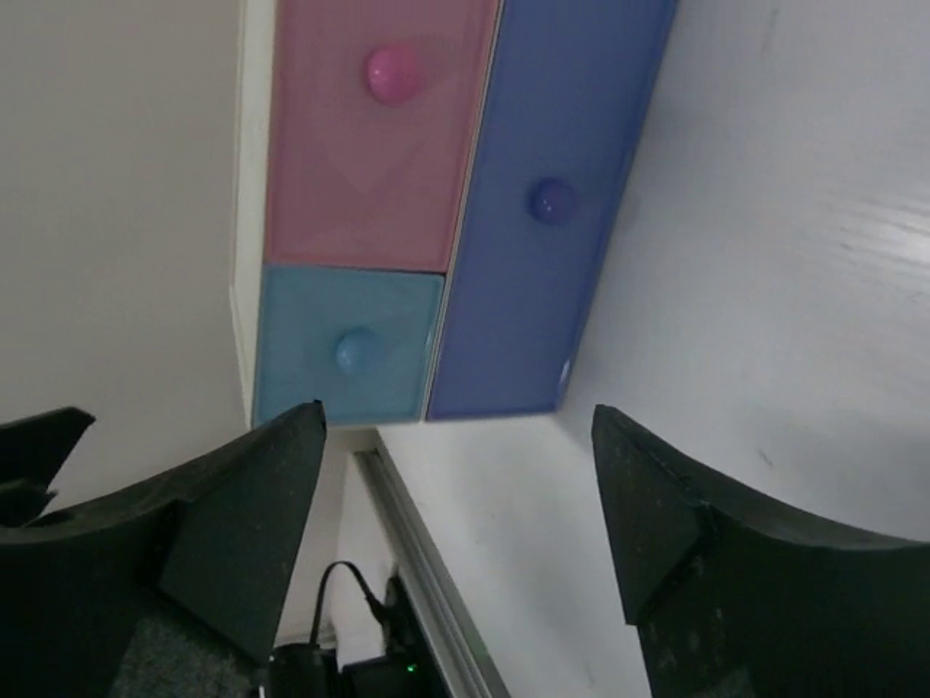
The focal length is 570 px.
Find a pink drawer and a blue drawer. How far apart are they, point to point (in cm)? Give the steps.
Pink drawer: at (379, 79), depth: about 20.6 cm
Blue drawer: at (576, 64), depth: about 23.8 cm
Gap across the image: about 8.0 cm
Depth gap = 23.8 - 20.6 = 3.2 cm
Total distance = sqrt(gap across the image^2 + depth gap^2) = sqrt(8.0^2 + 3.2^2) = 8.6 cm
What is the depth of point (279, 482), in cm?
11.8
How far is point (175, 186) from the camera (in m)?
0.531
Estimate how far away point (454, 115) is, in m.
0.226
